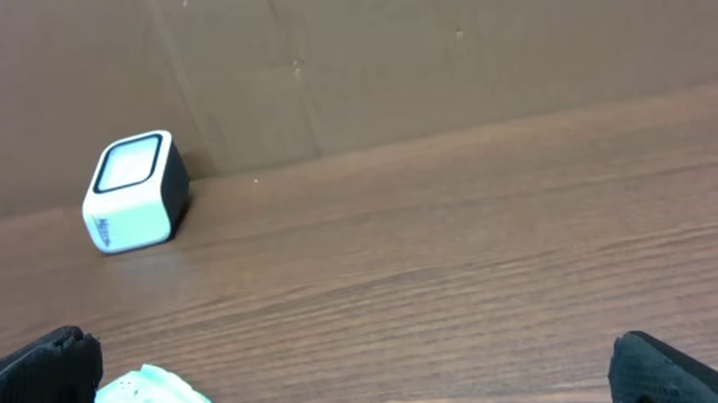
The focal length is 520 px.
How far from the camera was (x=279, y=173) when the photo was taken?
646 mm

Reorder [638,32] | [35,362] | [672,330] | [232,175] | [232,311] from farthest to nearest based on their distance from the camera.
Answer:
[232,175] → [638,32] → [232,311] → [672,330] → [35,362]

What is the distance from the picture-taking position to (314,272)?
0.446m

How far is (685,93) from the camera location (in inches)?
21.52

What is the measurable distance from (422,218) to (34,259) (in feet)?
1.527

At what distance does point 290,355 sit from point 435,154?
29.6 cm

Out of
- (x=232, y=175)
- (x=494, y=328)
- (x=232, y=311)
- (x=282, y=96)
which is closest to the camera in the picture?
(x=494, y=328)

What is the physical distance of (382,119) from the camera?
0.624m

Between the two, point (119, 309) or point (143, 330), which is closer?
point (143, 330)

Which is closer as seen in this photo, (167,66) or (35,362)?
(35,362)

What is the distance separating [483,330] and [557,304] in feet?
0.168

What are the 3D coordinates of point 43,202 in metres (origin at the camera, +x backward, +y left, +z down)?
(-0.764, 0.463, 0.001)

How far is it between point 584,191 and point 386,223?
0.576ft

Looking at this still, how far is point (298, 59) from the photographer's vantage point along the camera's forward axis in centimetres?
60.1

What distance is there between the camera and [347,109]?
0.624m

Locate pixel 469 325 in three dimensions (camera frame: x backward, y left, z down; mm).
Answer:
(-347, -73, 81)

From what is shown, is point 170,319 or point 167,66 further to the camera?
point 167,66

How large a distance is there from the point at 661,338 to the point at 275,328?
0.839ft

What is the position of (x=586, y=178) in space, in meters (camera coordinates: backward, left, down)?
(-0.458, -0.202, -0.021)

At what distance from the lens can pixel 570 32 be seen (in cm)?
54.6

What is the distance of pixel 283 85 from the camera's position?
2.031ft

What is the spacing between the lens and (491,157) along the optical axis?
537 millimetres

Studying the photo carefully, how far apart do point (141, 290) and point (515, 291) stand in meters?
0.340
